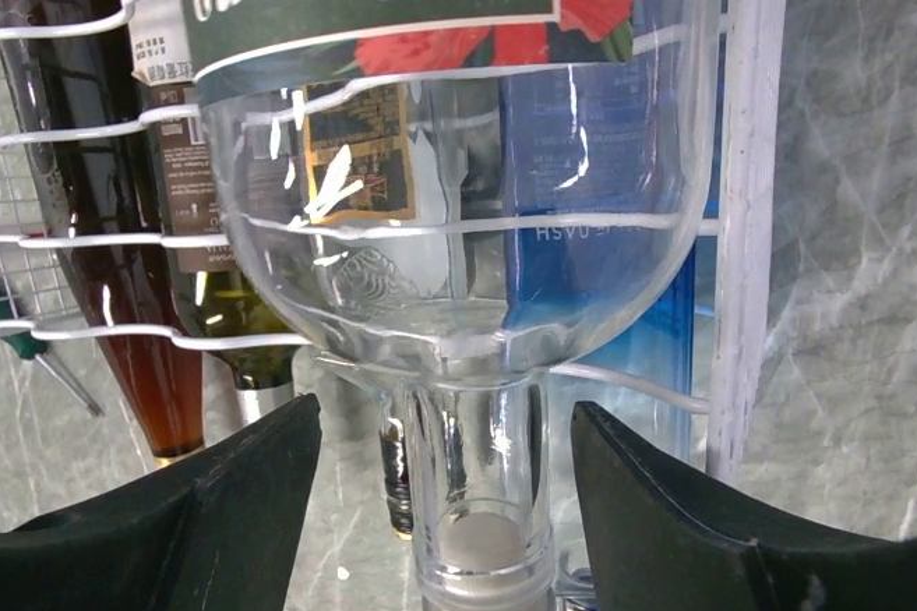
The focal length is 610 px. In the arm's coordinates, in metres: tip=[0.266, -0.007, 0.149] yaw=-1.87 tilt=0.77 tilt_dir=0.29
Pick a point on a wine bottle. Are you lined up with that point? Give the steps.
Wine bottle: at (74, 91)
Where the gripper would land, going straight down: (442, 407)
Error right in the picture ~ -0.236 m
Error up in the picture ~ 0.095 m
Picture right, in the arm's axes = (cos(yaw), sin(yaw)) = (cos(-1.87), sin(-1.87)) = (-0.295, -0.956)
Picture up, in the arm's axes = (-sin(yaw), cos(yaw)) = (0.956, -0.295)
Move = error right * picture right + error up * picture up = -0.236 * (-0.295, -0.956) + 0.095 * (0.956, -0.295) = (0.160, 0.198) m
Goal = tip + move = (0.266, -0.007) + (0.160, 0.198) = (0.426, 0.191) m
Length of the move = sqrt(0.160**2 + 0.198**2) = 0.255 m
Lined up (within 0.02 m)? 0.255 >= 0.02, so no
